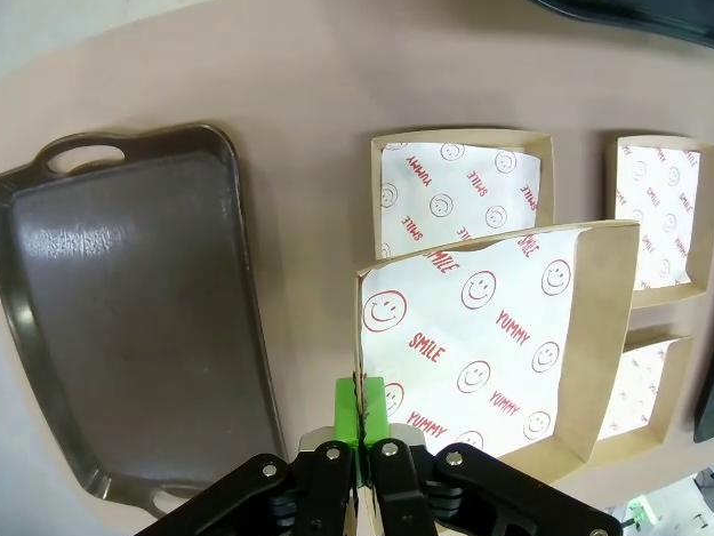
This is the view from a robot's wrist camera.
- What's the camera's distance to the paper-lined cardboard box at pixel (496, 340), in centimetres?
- 17.3 centimetres
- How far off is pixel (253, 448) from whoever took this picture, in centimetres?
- 37.3 centimetres
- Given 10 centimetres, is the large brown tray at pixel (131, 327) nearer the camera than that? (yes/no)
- No
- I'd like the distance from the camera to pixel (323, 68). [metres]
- 0.280 metres
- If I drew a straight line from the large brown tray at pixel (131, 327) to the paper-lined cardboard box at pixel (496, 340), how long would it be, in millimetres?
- 313 millimetres
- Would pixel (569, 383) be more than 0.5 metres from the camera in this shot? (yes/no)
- No
